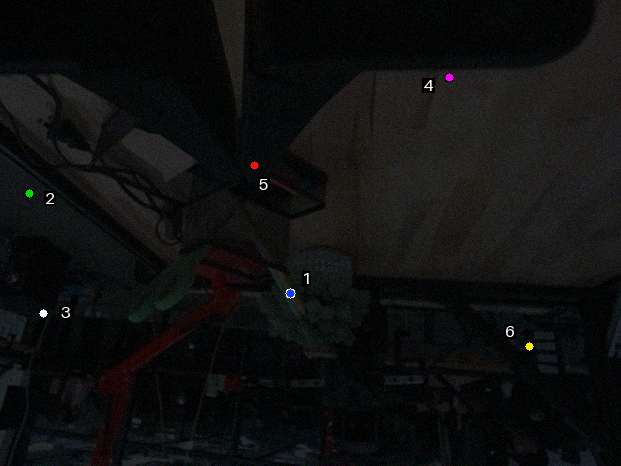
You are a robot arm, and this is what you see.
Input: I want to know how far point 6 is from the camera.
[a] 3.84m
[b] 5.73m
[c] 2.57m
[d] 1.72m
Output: [d]
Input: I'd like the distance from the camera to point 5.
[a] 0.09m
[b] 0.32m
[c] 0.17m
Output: [a]
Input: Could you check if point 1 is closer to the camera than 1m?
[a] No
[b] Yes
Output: [b]
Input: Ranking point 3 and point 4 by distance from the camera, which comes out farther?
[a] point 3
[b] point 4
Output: [a]
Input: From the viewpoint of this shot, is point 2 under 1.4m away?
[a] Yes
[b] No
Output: [b]
